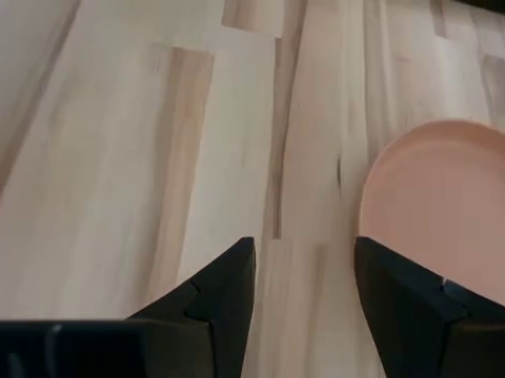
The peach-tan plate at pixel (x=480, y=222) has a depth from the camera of 236 mm.
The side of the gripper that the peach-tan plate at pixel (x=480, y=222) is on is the right.
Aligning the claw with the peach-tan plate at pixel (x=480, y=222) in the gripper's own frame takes 130 mm to the right and 48 mm down.
